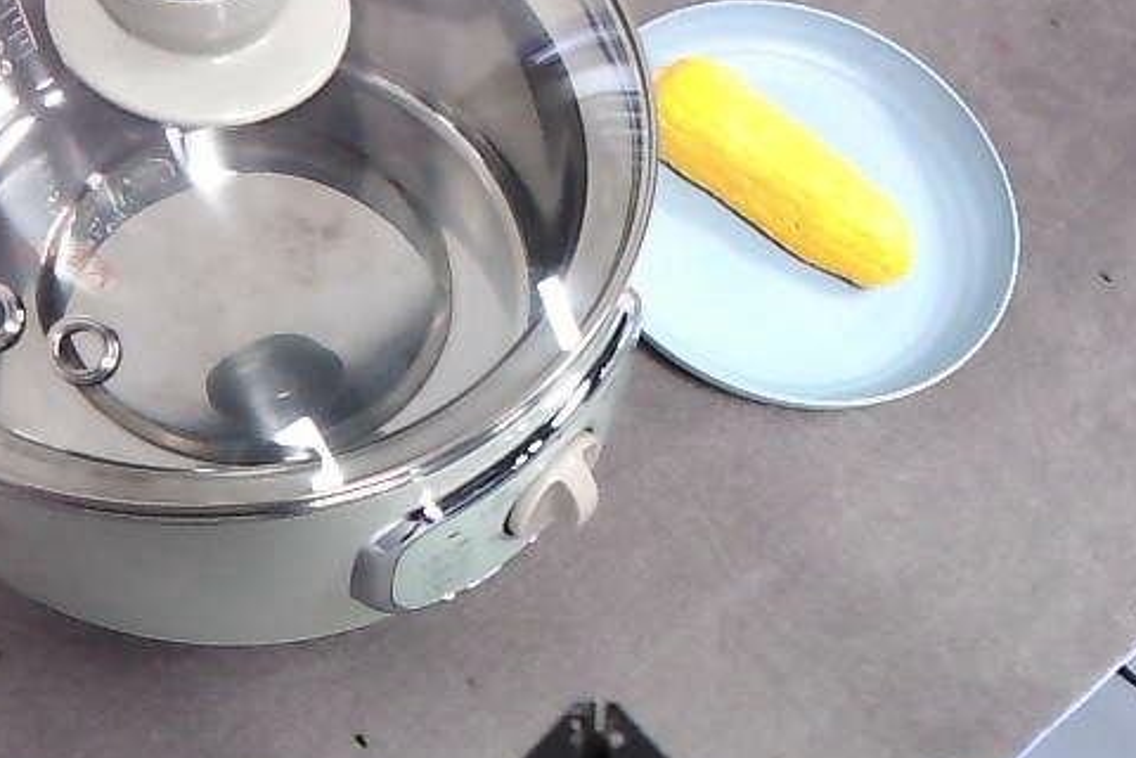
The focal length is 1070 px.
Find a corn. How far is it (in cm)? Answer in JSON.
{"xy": [727, 136], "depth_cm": 44.1}
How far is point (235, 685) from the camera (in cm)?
37.2
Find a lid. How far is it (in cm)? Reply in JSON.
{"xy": [107, 306], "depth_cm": 36.1}
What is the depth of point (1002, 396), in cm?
45.9
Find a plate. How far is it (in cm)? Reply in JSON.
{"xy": [763, 325], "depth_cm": 44.2}
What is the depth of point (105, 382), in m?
0.352
